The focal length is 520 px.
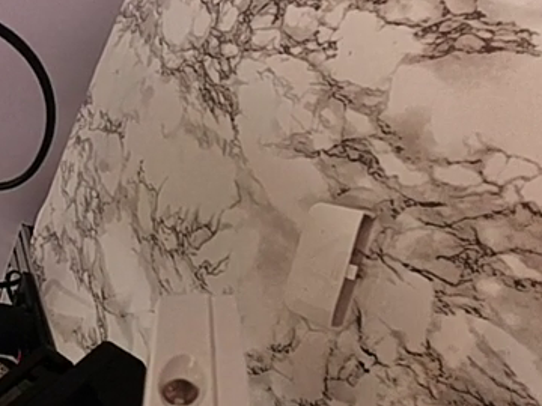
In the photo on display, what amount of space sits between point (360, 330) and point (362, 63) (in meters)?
0.133

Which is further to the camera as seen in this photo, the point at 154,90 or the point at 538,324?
the point at 154,90

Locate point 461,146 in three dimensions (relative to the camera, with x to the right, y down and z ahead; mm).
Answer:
(80, -23, 208)

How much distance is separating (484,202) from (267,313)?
130 millimetres

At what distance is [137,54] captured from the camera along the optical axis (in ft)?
1.695

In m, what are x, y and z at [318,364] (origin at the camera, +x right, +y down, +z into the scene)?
(0.024, 0.076, 0.238)

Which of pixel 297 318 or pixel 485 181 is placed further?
pixel 297 318

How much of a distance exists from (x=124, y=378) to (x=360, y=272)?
4.65 inches

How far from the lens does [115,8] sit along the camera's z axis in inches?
25.70

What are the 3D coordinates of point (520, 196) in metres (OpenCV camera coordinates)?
(0.095, -0.002, 0.182)

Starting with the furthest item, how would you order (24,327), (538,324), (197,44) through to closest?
1. (24,327)
2. (197,44)
3. (538,324)

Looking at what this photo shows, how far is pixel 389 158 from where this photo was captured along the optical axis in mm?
237

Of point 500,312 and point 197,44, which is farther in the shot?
point 197,44

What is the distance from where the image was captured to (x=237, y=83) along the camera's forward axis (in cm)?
35.2

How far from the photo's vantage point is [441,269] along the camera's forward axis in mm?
202

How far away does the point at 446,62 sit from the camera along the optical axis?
22.2 cm

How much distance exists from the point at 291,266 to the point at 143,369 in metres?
0.121

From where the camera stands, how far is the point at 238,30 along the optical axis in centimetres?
36.8

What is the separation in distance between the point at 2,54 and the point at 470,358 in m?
0.649

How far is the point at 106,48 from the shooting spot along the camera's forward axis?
2.010ft

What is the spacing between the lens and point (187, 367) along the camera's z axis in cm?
7.5

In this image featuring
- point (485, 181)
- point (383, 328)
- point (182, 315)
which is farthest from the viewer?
point (383, 328)

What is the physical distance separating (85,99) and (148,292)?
34.9 cm
